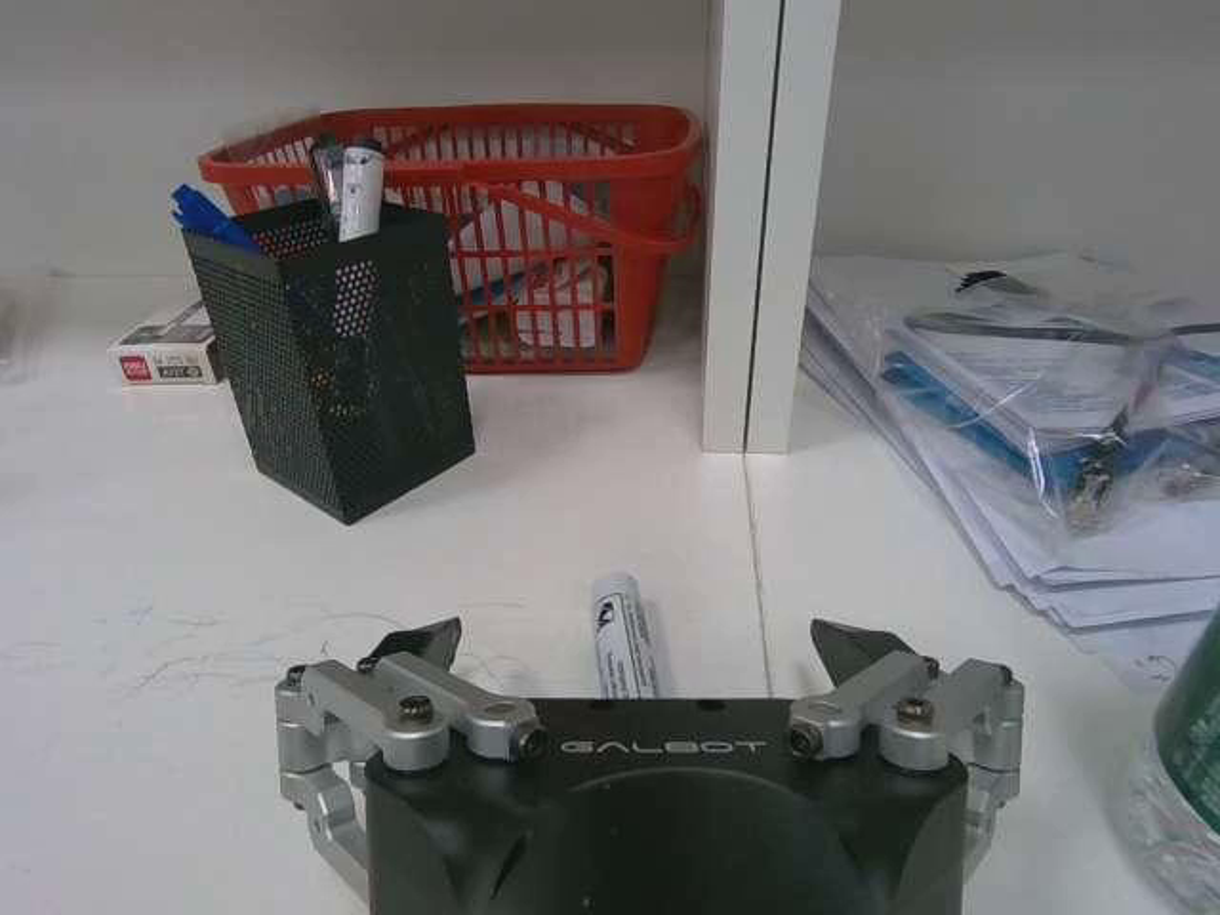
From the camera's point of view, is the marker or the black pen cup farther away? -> The black pen cup
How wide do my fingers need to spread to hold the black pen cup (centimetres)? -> About 10cm
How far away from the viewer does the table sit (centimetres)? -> About 26cm
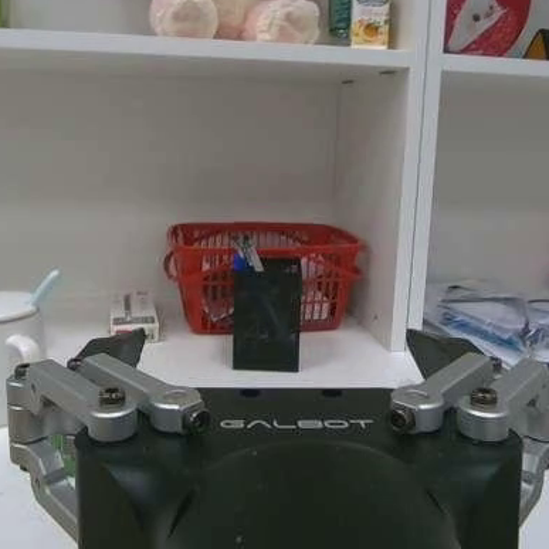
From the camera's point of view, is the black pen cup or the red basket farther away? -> The red basket
